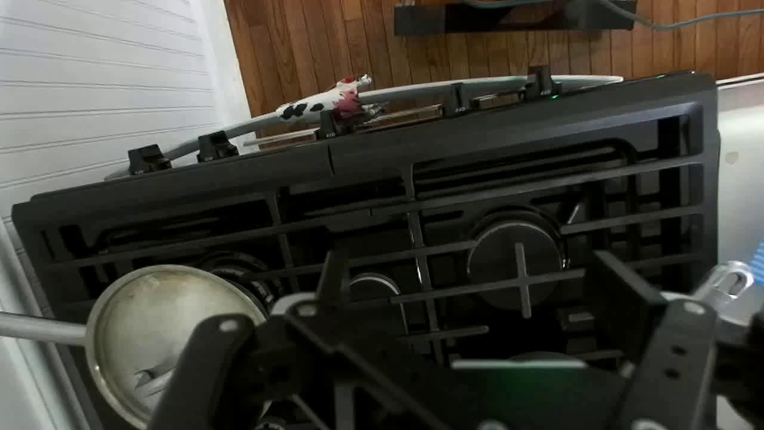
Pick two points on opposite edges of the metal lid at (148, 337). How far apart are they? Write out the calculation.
True size ≈ 15.5 cm
Edges: (96, 384), (217, 276)
Apparent size = √((217 - 96)² + (384 - 276)²) = 162 px
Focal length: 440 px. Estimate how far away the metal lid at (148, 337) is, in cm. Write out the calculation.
Depth = focal length × true size / apparent size = 440 × 15.5 / 162 = 42.1 cm
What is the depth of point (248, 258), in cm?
49.6
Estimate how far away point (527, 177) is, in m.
0.454
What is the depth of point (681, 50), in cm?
126.7
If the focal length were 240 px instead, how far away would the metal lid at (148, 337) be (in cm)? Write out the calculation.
Depth = focal length × true size / apparent size = 240 × 15.5 / 162 = 23.0 cm
